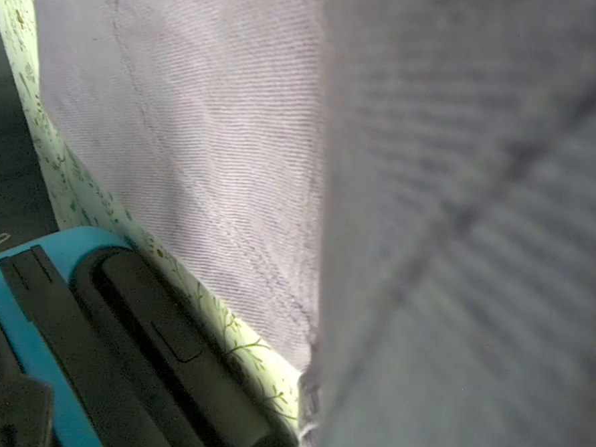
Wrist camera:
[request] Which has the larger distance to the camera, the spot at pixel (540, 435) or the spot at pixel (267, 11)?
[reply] The spot at pixel (267, 11).
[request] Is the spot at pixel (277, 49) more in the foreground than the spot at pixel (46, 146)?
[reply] Yes.
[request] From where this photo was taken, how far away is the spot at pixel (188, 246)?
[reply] 0.219 meters.
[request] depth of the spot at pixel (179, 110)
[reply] 0.168 meters.
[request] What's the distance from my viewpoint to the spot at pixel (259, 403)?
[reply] 0.307 meters.
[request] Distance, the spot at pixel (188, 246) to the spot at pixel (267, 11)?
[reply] 0.127 meters.
